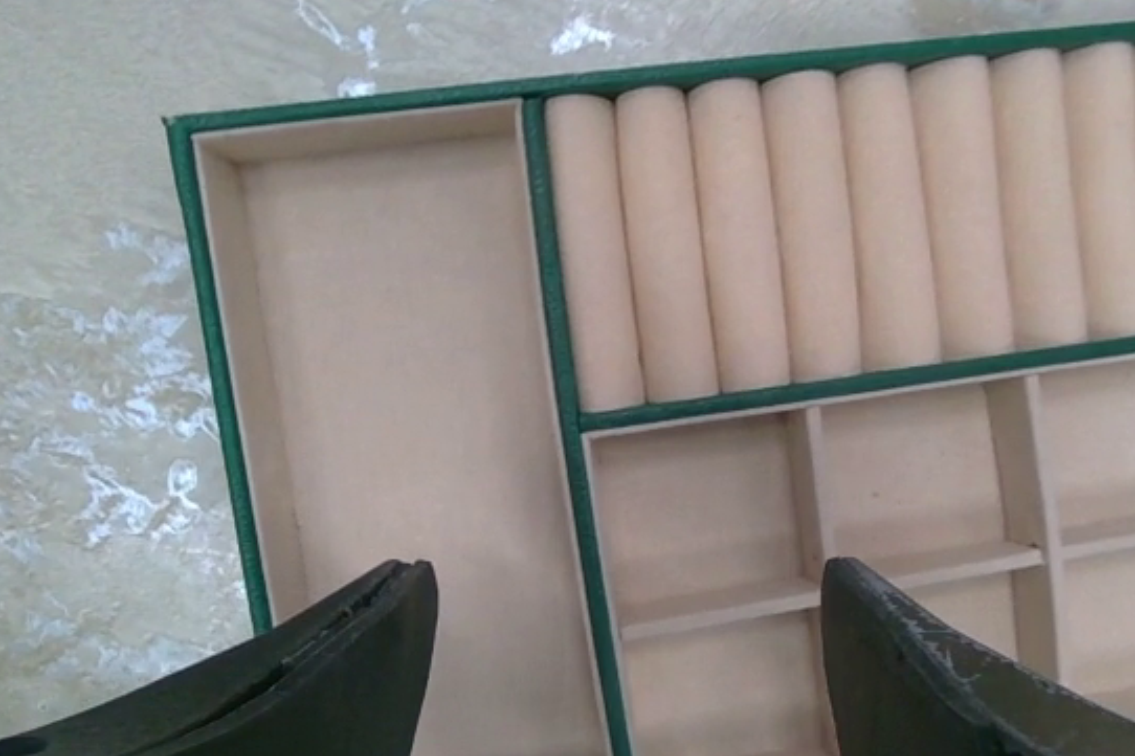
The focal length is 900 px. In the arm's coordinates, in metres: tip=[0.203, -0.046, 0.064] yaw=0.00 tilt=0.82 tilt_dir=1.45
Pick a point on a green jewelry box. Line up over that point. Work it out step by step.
Green jewelry box: pixel (727, 321)
Spot straight below the gripper: (610, 550)
Error right in the picture ≈ 0.023 m
Error up in the picture ≈ 0.046 m
Picture right, in the arm's axes = (cos(yaw), sin(yaw)) = (cos(0.00), sin(0.00)) = (1.000, 0.000)
Picture up, in the arm's axes = (-sin(yaw), cos(yaw)) = (0.000, 1.000)
Move = error right · picture right + error up · picture up = 0.023 · (1.000, 0.000) + 0.046 · (0.000, 1.000) = (0.023, 0.046) m
New position = tip + move = (0.203, -0.046) + (0.023, 0.046) = (0.226, 0.000) m
Distance to move = √(0.023² + 0.046²) = 0.051 m
Lined up before the move (within 0.02 m)? 0.051 ≥ 0.02, so no
